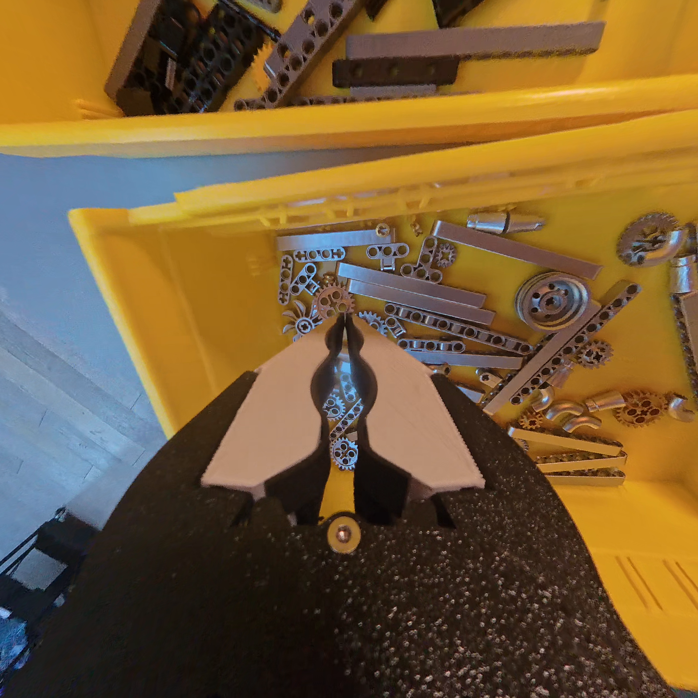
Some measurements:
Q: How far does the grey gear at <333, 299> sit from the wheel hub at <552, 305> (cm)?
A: 11.9
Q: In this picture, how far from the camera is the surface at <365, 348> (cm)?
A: 10.9
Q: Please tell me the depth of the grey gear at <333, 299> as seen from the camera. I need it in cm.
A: 17.6
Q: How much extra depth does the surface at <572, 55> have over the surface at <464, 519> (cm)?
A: 6.5
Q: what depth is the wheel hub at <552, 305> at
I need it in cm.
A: 15.6
